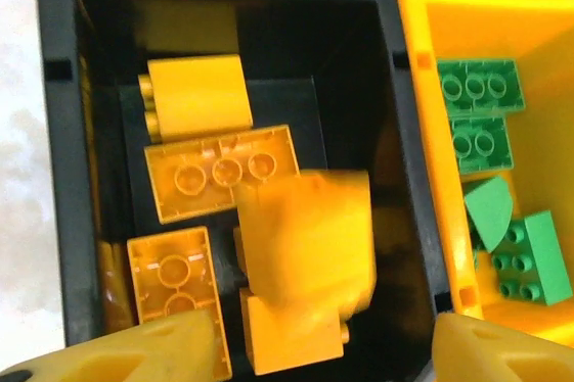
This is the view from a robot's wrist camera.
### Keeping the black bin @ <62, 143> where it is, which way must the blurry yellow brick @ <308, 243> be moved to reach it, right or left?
left

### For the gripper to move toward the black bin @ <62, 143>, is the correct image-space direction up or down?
up

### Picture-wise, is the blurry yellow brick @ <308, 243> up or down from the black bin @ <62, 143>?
down

